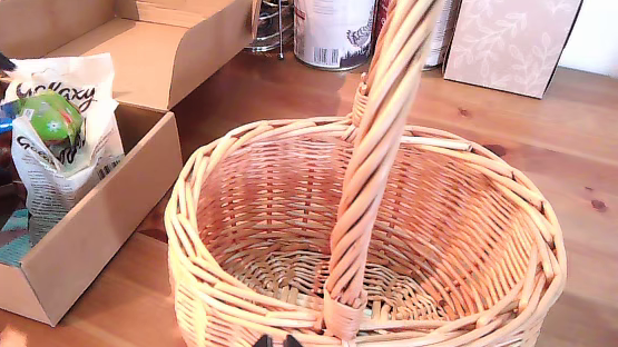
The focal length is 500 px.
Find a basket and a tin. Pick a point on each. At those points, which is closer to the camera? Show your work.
Basket: pixel (238, 198), depth ≈ 36.2 cm
Tin: pixel (334, 15), depth ≈ 58.7 cm
Depths: 36.2 < 58.7
Answer: basket
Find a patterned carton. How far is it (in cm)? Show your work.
Location: (512, 26)
Edge pixels: (460, 14), (567, 39)
Size in pixels = √((567 - 460)² + (39 - 14)²) = 110 px
Real size ≈ 11.2 cm
Distance = focal length · real size / size in pixels = 500 · 11.2 / 110 = 50.9 cm
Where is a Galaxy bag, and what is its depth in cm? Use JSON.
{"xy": [57, 189], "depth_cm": 38.7}
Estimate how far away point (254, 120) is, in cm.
56.2
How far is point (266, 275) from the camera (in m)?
0.386
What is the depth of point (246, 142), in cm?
33.4
